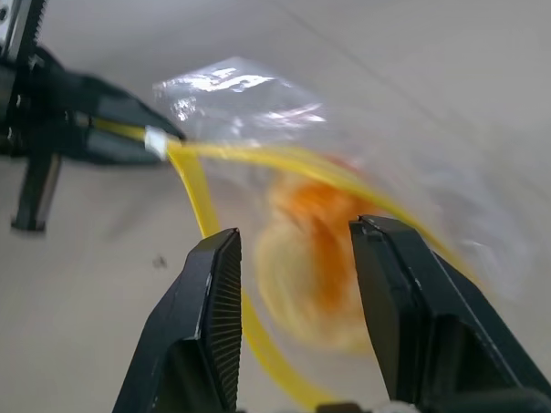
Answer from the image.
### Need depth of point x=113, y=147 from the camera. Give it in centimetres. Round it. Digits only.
18

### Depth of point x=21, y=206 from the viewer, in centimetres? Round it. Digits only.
19

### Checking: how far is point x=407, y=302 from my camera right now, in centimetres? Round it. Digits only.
6

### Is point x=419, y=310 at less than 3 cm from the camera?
nope

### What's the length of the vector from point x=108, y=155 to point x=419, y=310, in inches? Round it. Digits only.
7

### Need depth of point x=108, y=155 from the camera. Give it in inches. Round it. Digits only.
7

